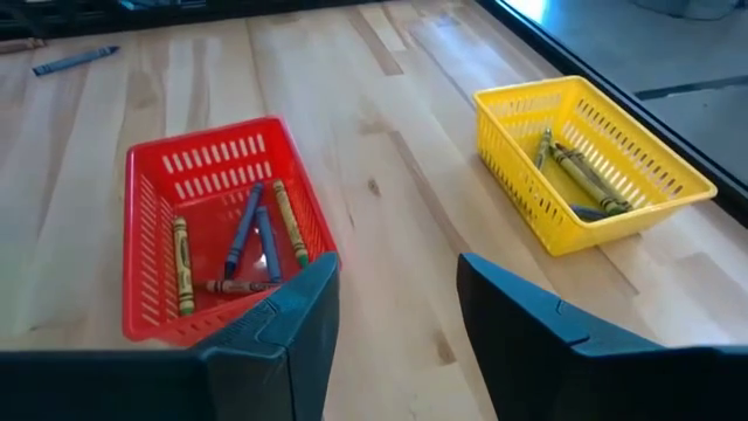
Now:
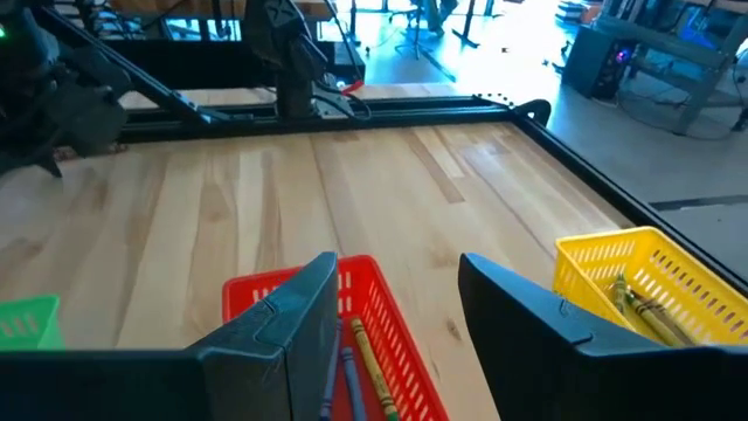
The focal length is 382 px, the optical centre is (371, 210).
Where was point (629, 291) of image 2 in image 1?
[553, 144]
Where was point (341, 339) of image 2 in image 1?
[259, 199]
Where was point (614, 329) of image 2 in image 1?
on the gripper
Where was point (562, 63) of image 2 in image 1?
out of view
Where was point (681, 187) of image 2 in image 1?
[671, 73]
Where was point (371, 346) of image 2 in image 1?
[289, 203]
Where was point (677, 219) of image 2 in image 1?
[658, 105]
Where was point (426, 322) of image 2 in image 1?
[347, 182]
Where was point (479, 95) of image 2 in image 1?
out of view
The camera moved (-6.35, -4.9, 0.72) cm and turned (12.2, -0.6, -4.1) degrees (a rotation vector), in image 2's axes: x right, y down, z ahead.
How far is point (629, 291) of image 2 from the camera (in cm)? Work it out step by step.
Match in image 1: (553, 144)
Lens distortion: small
Corrected for the turn = (553, 144) rotated by (-12.2, 0.6, 4.1) degrees = (557, 239)
Disparity in x = 557 - 629 = -72 px
Pixels from centre = 557 - 371 = 186 px
Depth = (focal length * move right - pixels from centre * move ahead) / disparity = (382 * (-6.35) - 186 * 0.72) / (-72) = (-2425.7 - 133.92) / (-72) = -2559.62 / (-72) = 35.6 cm
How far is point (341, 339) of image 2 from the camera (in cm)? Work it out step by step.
Match in image 1: (259, 199)
Lens distortion: small
Corrected for the turn = (259, 199) rotated by (-12.2, 0.6, 4.1) degrees = (260, 273)
Disparity in x = 260 - 341 = -81 px
Pixels from centre = 260 - 371 = -111 px
Depth = (focal length * move right - pixels from centre * move ahead) / disparity = (382 * (-6.35) - (-111) * 0.72) / (-81) = (-2425.7 - (-79.92)) / (-81) = -2345.78 / (-81) = 29.0 cm
